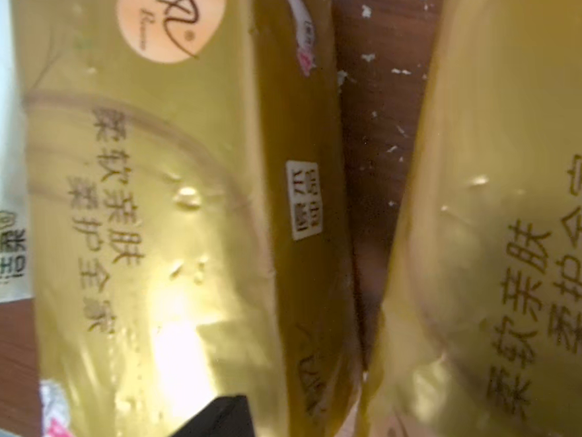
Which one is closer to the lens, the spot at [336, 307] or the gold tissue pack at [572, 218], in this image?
The gold tissue pack at [572, 218]
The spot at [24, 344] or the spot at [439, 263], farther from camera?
The spot at [24, 344]
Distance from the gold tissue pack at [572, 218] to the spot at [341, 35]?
About 140 mm
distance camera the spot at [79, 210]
About 160 mm
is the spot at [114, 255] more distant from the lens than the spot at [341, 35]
No
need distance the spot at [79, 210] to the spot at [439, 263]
About 110 mm
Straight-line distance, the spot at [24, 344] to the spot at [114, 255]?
About 165 mm
